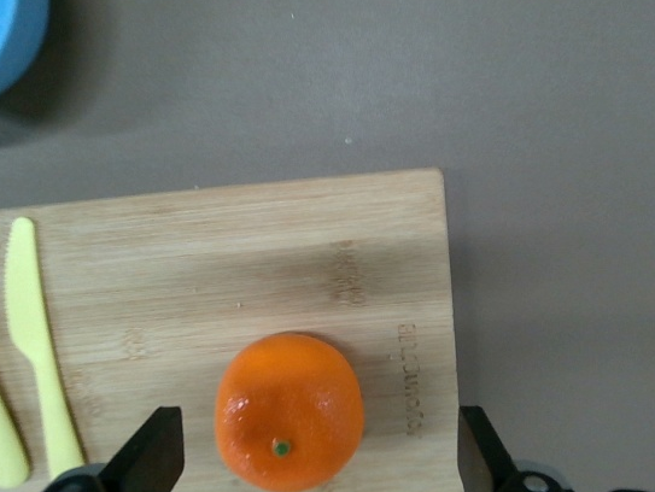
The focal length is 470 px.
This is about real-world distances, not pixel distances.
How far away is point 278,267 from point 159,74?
12.4 cm

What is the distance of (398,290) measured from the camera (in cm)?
25.8

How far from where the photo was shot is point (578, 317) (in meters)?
0.268

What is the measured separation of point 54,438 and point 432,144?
272 millimetres

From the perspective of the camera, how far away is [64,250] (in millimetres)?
262

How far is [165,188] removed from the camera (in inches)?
10.55

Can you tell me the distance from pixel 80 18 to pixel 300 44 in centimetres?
12.0

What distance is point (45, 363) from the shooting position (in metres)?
0.269

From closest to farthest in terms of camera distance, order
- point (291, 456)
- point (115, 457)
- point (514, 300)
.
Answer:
point (115, 457) < point (291, 456) < point (514, 300)

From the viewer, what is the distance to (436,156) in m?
0.259

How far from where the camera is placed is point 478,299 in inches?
10.60

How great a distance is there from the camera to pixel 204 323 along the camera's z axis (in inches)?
10.44

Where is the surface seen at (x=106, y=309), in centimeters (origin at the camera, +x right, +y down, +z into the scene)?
(-12.2, 3.5, 26.6)

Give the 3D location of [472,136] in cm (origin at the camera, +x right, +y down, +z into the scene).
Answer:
(8.1, -6.1, 25.6)

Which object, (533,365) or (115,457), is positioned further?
(533,365)

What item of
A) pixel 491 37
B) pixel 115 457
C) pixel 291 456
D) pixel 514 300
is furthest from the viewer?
pixel 514 300

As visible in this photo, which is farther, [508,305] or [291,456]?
[508,305]

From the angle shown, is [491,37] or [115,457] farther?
[491,37]

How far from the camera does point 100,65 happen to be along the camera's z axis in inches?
10.19

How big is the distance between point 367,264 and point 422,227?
1.44 inches

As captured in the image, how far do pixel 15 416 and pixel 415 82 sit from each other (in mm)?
294

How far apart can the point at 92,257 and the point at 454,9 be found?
0.785ft

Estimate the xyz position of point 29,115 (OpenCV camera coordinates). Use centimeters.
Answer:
(-16.4, -7.2, 26.4)
